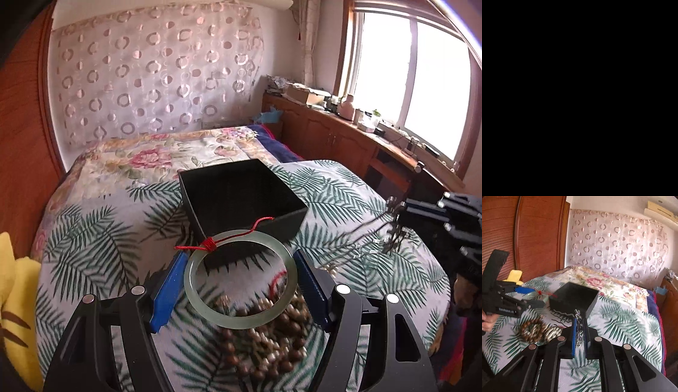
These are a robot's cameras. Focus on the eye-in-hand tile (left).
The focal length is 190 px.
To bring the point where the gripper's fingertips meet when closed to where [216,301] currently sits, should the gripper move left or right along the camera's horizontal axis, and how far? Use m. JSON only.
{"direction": "left", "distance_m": 0.024}

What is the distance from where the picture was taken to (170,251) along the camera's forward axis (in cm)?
21.2

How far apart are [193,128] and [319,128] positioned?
4.359ft

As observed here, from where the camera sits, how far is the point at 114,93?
1.257 metres

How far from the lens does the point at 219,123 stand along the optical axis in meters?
1.976

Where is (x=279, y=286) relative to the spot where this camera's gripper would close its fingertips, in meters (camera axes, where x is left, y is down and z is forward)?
(-0.044, 0.056, 0.060)

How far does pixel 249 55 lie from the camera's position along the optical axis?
1.550 meters

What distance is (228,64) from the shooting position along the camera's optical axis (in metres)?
1.557

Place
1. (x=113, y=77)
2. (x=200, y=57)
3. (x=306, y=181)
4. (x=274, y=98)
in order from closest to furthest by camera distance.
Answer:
1. (x=306, y=181)
2. (x=113, y=77)
3. (x=200, y=57)
4. (x=274, y=98)

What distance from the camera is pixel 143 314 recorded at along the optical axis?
60mm

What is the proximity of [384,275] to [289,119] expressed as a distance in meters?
1.807

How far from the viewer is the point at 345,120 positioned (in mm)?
1286

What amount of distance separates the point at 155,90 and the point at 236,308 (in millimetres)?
1986

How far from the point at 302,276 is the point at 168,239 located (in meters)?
0.184

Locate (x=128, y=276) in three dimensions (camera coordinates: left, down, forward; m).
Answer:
(0.131, 0.083, 0.177)

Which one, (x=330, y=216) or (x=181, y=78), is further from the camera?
(x=181, y=78)

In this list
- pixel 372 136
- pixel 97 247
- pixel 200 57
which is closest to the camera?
pixel 97 247

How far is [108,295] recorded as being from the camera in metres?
0.153

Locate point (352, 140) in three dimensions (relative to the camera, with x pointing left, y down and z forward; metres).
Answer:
(-0.835, -0.480, 1.137)

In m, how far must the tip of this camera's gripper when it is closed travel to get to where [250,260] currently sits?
0.091

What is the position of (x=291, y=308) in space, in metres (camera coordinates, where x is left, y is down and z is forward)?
(-0.050, 0.102, 0.158)

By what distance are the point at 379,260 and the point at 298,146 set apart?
164.8cm

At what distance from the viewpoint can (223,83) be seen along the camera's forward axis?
1691 millimetres

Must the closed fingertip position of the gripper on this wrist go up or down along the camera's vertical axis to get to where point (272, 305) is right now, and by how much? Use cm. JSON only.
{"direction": "down", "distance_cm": 6.2}

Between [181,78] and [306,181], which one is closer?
[306,181]

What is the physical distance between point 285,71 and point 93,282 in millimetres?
2518
